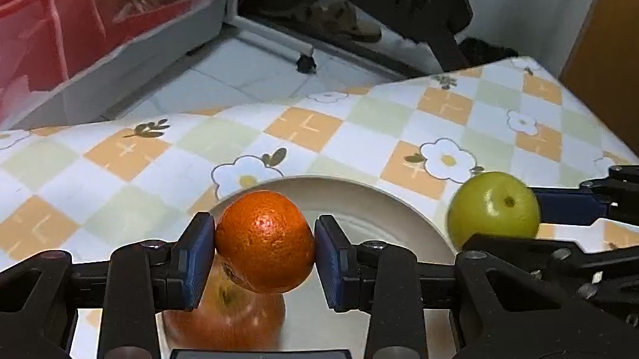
Leaving out the nearer of the red apple at [232, 319] and the mandarin at [265, 242] to the camera, is the mandarin at [265, 242] the one left? no
If a photographer sorted just the mandarin at [265, 242] and the red apple at [232, 319] into near and far layers, would the red apple at [232, 319] go in the background or the foreground? the background
